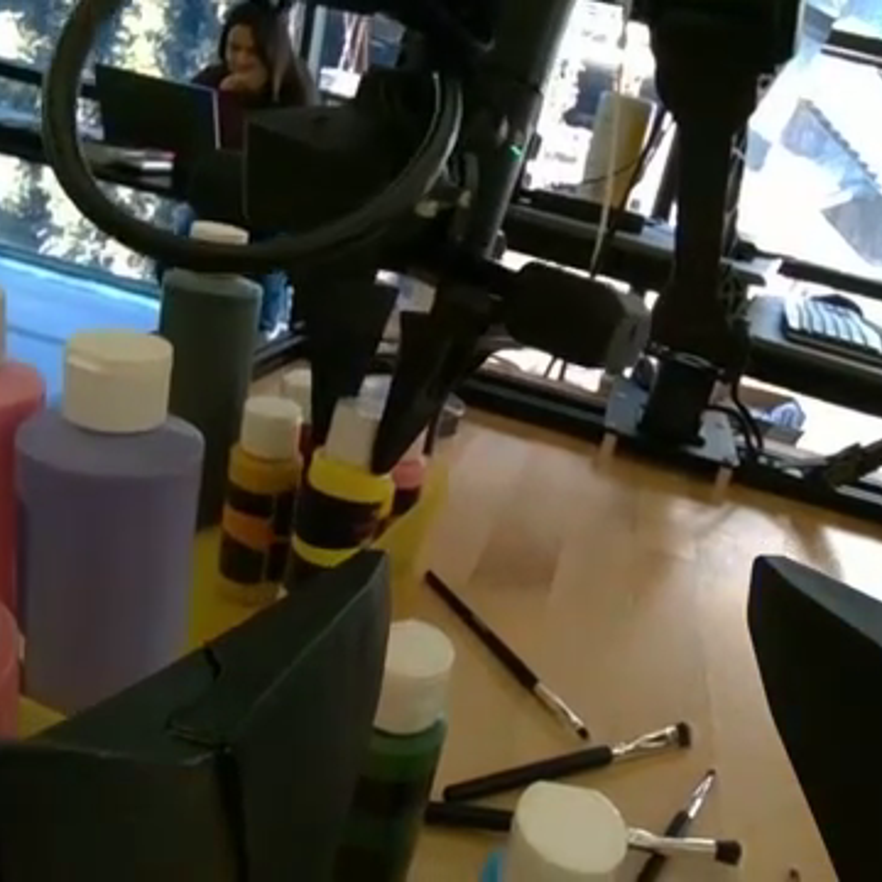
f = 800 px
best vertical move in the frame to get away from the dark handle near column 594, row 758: up
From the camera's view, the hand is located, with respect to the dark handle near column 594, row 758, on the left.
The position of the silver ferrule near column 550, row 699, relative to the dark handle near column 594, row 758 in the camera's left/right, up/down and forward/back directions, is 0.7 inches to the left, 0.6 inches up and 1.2 inches forward.
